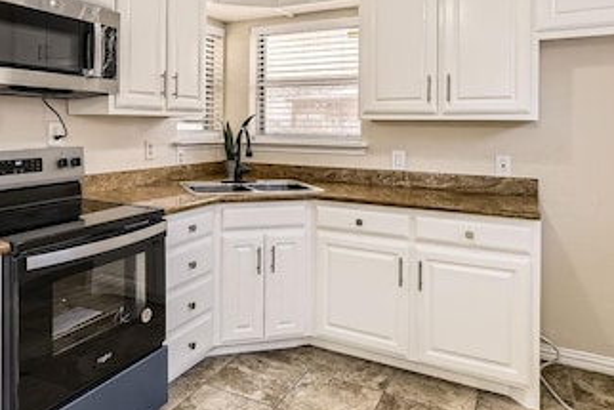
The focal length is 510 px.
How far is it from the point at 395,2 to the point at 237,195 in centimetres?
147

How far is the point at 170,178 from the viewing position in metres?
3.28

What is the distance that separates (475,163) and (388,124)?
0.57m

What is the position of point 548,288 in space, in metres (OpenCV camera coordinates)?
(1.31, 0.43, 3.16)

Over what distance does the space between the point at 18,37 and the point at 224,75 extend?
2032mm

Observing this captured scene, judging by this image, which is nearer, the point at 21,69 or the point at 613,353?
the point at 21,69

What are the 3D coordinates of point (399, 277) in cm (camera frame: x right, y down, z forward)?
(46, 35, 285)

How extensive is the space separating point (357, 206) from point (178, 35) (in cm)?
143

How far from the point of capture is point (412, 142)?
10.9 ft

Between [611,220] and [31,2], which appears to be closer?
[31,2]

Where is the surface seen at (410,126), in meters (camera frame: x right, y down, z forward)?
(0.64, -0.52, 3.30)

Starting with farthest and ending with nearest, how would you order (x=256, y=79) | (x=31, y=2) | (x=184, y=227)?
(x=256, y=79) → (x=184, y=227) → (x=31, y=2)

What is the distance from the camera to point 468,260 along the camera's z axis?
269 centimetres

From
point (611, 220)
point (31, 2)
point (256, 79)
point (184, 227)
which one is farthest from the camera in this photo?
point (256, 79)

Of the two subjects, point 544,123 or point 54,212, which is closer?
point 54,212

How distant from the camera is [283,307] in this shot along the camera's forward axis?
3023 mm

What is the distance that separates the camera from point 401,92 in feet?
9.90

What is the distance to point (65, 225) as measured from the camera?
6.03 ft

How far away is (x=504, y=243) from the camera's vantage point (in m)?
2.61

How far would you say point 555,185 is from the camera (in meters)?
3.05

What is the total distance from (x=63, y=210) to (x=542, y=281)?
8.54ft

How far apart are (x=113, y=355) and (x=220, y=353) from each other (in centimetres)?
101

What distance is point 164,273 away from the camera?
2.35 m
